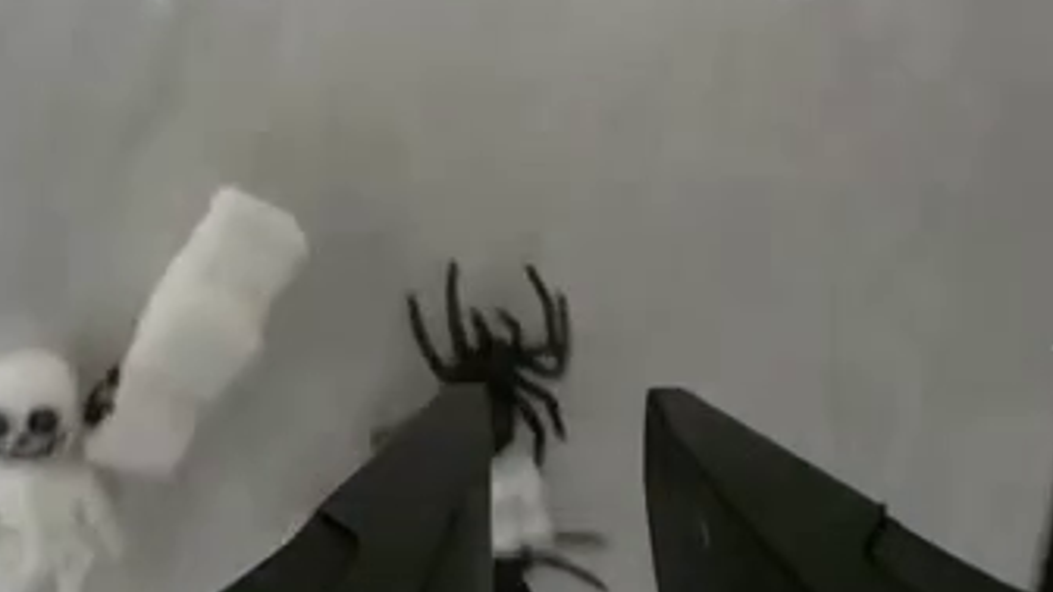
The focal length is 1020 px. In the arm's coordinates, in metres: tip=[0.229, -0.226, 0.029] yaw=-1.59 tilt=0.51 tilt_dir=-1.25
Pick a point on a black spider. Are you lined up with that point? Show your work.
Black spider: pixel (499, 346)
Where the gripper would land: (441, 356)
Error right in the image ~ 0.008 m
Error up in the image ~ 0.000 m
Image right, in the arm's axes = (cos(yaw), sin(yaw)) = (cos(-1.59), sin(-1.59)) = (-0.019, -1.000)
Image up, in the arm's axes = (-sin(yaw), cos(yaw)) = (1.000, -0.019)
Move = error right * image right + error up * image up = 0.008 * (-0.019, -1.000) + 0.000 * (1.000, -0.019) = (0.000, -0.008) m
Goal = tip + move = (0.229, -0.226) + (0.000, -0.008) = (0.229, -0.234) m
Length of the move = sqrt(0.000**2 + (-0.008)**2) = 0.008 m
Lined up (within 0.02 m)? 0.008 < 0.02, so yes
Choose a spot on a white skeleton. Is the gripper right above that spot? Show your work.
White skeleton: pixel (36, 477)
Where the gripper would land: (441, 356)
Error right in the image ~ -0.052 m
Error up in the image ~ -0.006 m
Image right, in the arm's axes = (cos(yaw), sin(yaw)) = (cos(-1.59), sin(-1.59)) = (-0.019, -1.000)
Image up, in the arm's axes = (-sin(yaw), cos(yaw)) = (1.000, -0.019)
Move = error right * image right + error up * image up = -0.052 * (-0.019, -1.000) + (-0.006) * (1.000, -0.019) = (-0.005, 0.052) m
Goal = tip + move = (0.229, -0.226) + (-0.005, 0.052) = (0.224, -0.174) m
Length of the move = sqrt((-0.005)**2 + 0.052**2) = 0.052 m
Lined up (within 0.02 m)? 0.052 >= 0.02, so no
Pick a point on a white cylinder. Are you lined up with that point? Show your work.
White cylinder: pixel (195, 321)
Where the gripper would land: (441, 356)
Error right in the image ~ -0.034 m
Error up in the image ~ 0.010 m
Image right, in the arm's axes = (cos(yaw), sin(yaw)) = (cos(-1.59), sin(-1.59)) = (-0.019, -1.000)
Image up, in the arm's axes = (-sin(yaw), cos(yaw)) = (1.000, -0.019)
Move = error right * image right + error up * image up = -0.034 * (-0.019, -1.000) + 0.010 * (1.000, -0.019) = (0.011, 0.034) m
Goal = tip + move = (0.229, -0.226) + (0.011, 0.034) = (0.240, -0.192) m
Length of the move = sqrt(0.011**2 + 0.034**2) = 0.036 m
Lined up (within 0.02 m)? 0.036 >= 0.02, so no
